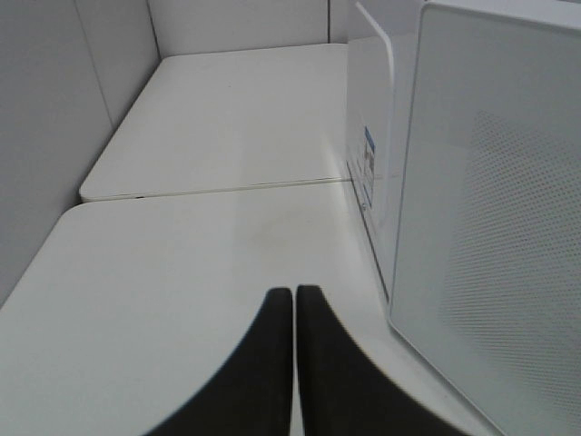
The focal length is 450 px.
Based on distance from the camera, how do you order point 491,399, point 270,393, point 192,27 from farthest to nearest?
point 192,27, point 491,399, point 270,393

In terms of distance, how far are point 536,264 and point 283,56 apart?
863mm

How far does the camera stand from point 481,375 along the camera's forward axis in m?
0.288

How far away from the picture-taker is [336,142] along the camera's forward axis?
65.4 centimetres

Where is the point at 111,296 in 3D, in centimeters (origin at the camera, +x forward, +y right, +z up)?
(43.1, -17.0, -9.4)

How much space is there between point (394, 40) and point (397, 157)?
77 millimetres

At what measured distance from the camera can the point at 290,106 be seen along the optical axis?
2.531 feet

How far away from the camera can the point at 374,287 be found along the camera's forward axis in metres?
0.415

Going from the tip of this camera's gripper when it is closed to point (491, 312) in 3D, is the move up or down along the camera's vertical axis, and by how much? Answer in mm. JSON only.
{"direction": "down", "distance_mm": 34}

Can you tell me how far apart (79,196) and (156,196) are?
0.349 ft

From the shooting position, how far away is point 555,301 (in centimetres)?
21.9

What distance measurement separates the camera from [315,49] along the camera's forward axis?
1.028 metres

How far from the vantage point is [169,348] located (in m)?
0.376

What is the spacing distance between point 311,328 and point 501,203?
0.170m

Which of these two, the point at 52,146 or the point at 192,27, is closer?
the point at 52,146

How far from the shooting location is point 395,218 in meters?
0.316

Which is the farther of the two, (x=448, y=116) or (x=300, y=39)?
(x=300, y=39)

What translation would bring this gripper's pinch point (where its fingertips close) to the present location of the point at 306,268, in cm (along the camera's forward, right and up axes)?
(32.1, 1.7, -3.8)

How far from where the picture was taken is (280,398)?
0.071 meters

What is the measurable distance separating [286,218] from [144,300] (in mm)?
176

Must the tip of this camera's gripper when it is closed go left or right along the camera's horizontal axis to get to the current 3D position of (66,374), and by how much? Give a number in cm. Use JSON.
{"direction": "left", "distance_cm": 17.7}

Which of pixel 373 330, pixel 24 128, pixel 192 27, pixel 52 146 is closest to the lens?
pixel 373 330

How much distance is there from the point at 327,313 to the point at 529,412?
9.03 inches

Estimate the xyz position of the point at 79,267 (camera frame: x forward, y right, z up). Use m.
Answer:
(0.469, -0.217, -0.072)

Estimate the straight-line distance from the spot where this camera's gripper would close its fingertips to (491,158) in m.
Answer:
0.153

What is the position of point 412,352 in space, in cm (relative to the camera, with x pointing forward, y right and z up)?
(35.6, 9.8, -12.2)
